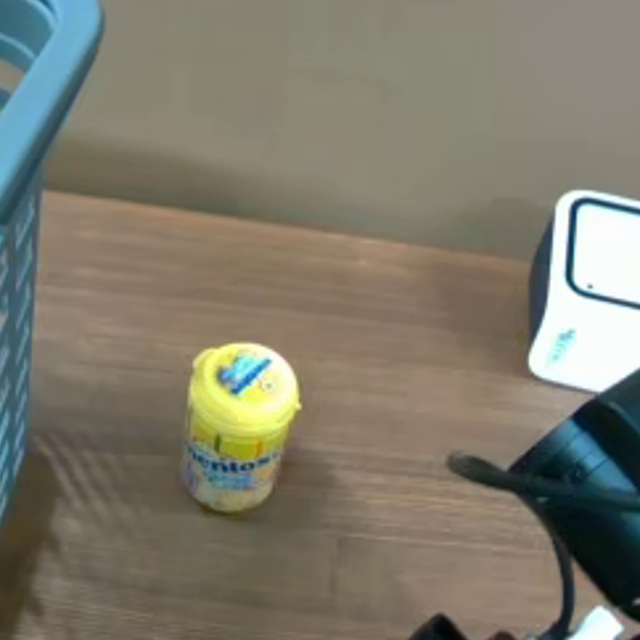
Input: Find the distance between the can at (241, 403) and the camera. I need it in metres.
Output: about 0.435 metres
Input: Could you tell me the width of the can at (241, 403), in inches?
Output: about 2.1 inches
